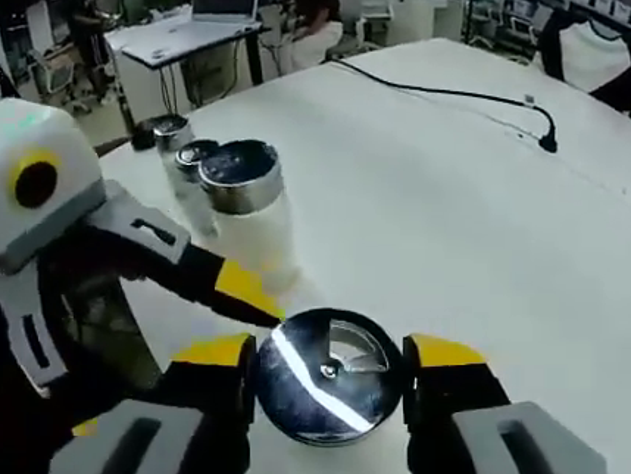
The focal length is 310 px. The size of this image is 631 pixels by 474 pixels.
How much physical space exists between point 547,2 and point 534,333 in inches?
196.50

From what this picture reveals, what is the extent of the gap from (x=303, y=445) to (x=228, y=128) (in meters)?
0.450

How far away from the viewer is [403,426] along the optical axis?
0.183m

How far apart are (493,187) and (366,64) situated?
0.499m

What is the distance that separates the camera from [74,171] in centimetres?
10.5

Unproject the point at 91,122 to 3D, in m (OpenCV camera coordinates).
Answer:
(-2.219, -1.029, 2.300)

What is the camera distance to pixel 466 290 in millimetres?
253

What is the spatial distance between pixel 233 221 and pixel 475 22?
4.786m

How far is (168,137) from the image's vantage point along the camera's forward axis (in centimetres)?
29.4

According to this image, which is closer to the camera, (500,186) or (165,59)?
(500,186)

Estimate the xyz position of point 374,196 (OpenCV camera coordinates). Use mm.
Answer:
(66, -45, 343)

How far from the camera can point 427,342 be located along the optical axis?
4.09 inches

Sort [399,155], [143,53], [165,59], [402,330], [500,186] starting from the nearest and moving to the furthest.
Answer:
[402,330]
[500,186]
[399,155]
[165,59]
[143,53]

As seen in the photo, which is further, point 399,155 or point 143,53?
point 143,53

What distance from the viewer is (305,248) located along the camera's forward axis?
29.8 centimetres

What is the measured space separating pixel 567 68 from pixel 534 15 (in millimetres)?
3747

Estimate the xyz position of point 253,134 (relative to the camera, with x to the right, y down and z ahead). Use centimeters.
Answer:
(-9.6, -15.5, 44.8)

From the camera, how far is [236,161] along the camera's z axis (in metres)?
0.190

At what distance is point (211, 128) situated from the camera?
18.62 inches

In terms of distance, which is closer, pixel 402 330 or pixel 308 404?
pixel 308 404

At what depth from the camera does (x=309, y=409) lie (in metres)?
0.094

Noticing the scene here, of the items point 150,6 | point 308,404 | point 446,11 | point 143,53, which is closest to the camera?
point 308,404

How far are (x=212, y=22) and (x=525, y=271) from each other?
85.7cm
